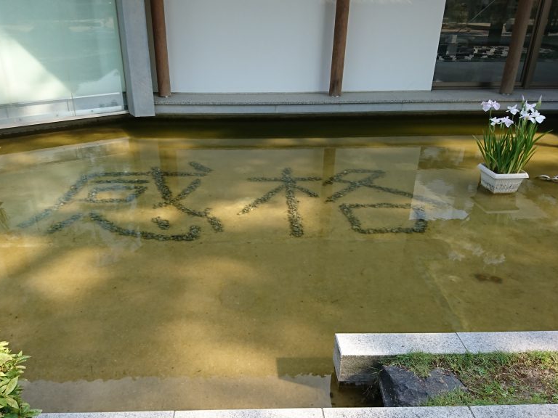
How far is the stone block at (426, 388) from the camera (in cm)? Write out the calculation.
Edges: (378, 386), (464, 386)
True size ~ 34.6 cm
Apparent size = 464 - 378 = 86 px
Focal length ~ 460 px
Depth = focal length * true size / apparent size = 460 * 34.6 / 86 = 185.1 cm
